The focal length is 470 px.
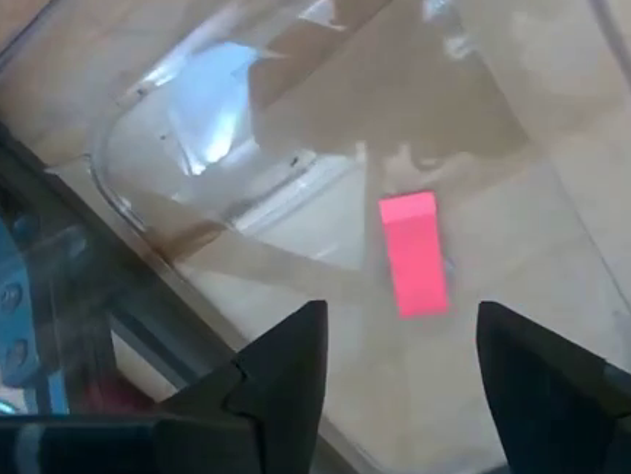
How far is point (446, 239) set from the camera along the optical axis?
19.4cm

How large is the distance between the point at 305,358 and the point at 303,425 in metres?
0.01

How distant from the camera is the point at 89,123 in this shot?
0.19 meters

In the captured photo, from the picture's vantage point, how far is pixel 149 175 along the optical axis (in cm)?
19.8

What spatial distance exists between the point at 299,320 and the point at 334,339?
0.13 metres

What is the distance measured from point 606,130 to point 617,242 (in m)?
0.05

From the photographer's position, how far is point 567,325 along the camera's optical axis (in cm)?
20.6

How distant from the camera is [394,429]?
243mm

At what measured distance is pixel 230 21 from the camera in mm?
169

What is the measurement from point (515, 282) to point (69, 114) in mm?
193

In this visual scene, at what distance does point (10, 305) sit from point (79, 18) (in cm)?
10.2

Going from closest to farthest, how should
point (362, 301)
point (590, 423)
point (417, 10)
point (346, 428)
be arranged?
1. point (590, 423)
2. point (417, 10)
3. point (362, 301)
4. point (346, 428)

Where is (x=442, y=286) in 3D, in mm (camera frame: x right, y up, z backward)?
(56, -22, -204)

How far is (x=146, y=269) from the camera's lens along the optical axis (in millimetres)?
216

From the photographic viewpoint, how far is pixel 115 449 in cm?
3.6

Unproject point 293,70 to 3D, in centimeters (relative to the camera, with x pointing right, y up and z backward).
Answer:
(-0.7, 6.0, -17.3)

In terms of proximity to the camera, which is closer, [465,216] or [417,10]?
[417,10]

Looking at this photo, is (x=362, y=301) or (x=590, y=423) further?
(x=362, y=301)

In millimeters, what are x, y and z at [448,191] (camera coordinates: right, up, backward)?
(53, 18, -185)

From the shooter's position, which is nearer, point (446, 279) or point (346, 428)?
point (446, 279)

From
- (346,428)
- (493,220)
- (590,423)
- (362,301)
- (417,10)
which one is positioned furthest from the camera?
(346,428)

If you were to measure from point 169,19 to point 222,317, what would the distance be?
0.410 feet

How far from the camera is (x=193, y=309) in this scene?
22.5 cm
